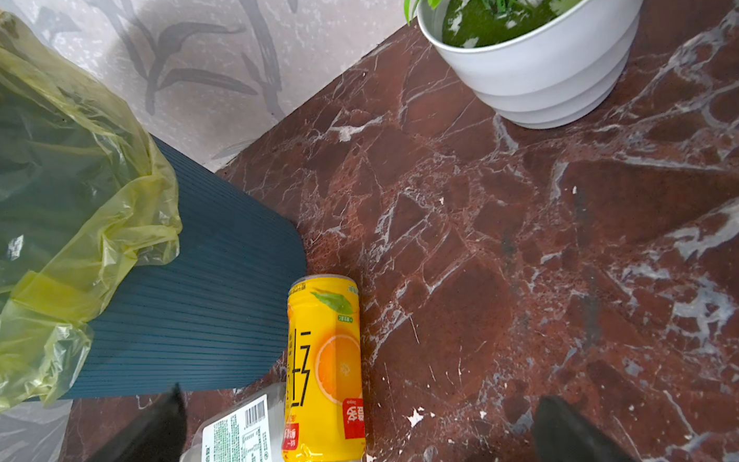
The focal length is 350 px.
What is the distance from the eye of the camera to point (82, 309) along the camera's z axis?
20.6 cm

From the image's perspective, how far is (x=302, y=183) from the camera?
1.464 ft

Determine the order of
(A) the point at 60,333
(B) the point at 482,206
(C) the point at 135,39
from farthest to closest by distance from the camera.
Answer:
(C) the point at 135,39 → (B) the point at 482,206 → (A) the point at 60,333

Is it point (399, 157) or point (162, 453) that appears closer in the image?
point (162, 453)

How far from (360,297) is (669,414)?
0.724 ft

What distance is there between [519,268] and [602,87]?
0.128m

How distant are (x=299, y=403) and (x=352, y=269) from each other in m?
0.127

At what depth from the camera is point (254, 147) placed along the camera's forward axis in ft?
1.797

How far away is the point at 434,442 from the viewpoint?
0.863 ft

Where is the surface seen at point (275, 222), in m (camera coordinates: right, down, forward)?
(-0.103, -0.009, 0.382)

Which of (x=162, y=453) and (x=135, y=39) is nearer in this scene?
(x=162, y=453)

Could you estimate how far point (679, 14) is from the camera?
25.2 centimetres

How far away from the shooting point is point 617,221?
23.7 cm

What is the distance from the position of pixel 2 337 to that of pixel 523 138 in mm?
360

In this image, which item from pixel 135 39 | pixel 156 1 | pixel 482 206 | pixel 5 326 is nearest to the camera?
pixel 5 326

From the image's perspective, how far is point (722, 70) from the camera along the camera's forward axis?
229 millimetres

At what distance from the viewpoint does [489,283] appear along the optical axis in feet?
0.895

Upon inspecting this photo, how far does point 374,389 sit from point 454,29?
0.273 m

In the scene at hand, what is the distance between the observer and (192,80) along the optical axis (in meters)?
0.487

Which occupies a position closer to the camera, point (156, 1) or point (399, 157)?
point (399, 157)

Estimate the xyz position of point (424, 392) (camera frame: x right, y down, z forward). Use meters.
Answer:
(0.041, 0.114, 0.278)

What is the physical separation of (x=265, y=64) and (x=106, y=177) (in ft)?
1.062

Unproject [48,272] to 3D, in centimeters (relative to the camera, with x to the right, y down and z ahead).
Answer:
(-17.6, 2.1, 18.7)
